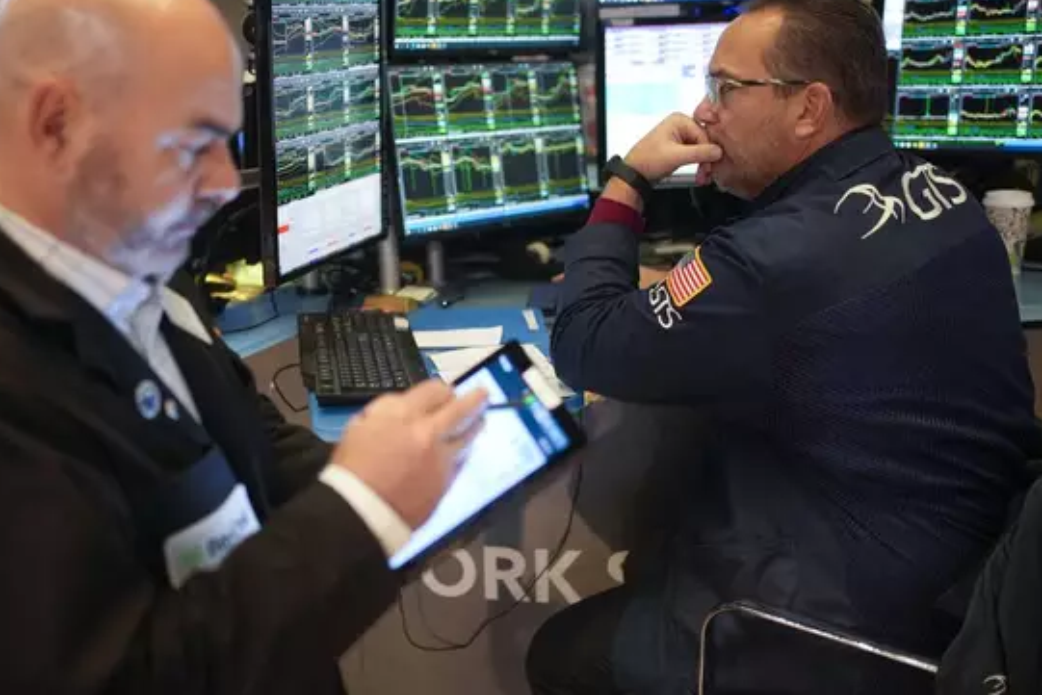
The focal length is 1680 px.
> how wide the computer monitor at (486, 145) is? Give it in cm.
36
> Camera distance of the black keyboard at (357, 357)? Give it in cm.
273
> Can you tell how far the paper on desk at (482, 353) is from the camera? Give it in cm.
280
